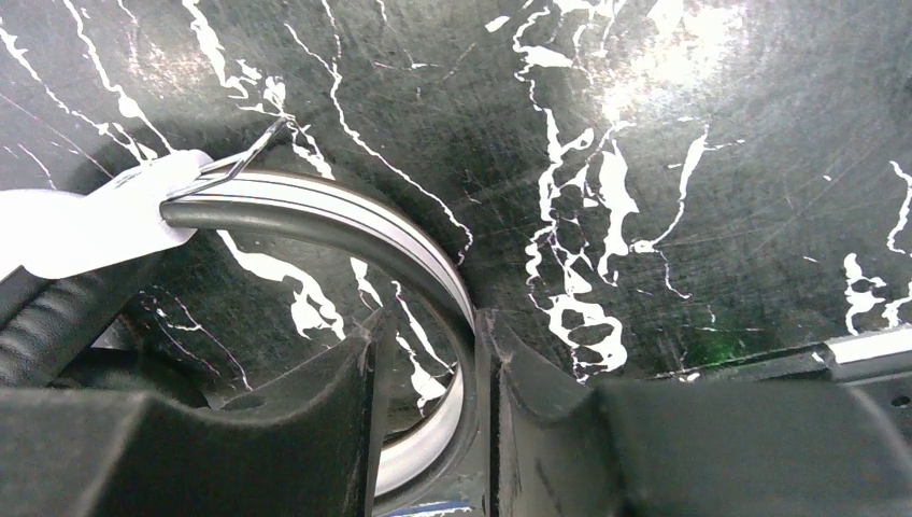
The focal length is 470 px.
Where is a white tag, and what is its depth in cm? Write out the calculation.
Location: (89, 234)
Edge pixels: (105, 184), (133, 257)
Size in pixels = √((133 − 105)² + (257 − 184)²) = 78 px
Real size ≈ 2.0 cm
Depth = focal length × real size ÷ size in pixels = 470 × 2.0 ÷ 78 = 12.1 cm
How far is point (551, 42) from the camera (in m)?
0.130
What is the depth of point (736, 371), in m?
0.186
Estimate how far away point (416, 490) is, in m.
0.199
